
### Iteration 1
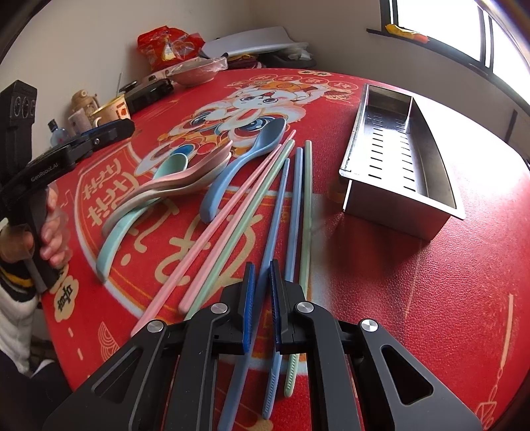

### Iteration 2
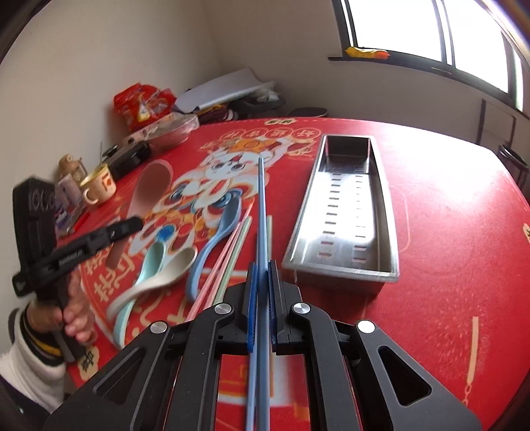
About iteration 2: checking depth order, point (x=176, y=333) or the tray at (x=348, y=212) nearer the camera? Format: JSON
{"value": "point (x=176, y=333)"}
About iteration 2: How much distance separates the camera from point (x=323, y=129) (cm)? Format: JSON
{"value_cm": 46.5}
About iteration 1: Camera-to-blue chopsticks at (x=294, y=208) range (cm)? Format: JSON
{"value_cm": 15.6}
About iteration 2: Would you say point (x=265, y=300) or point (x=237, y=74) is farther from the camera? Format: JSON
{"value": "point (x=237, y=74)"}
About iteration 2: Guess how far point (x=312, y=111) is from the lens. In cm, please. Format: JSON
{"value_cm": 105.9}
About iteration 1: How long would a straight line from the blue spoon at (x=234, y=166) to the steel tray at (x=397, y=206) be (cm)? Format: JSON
{"value_cm": 13.1}
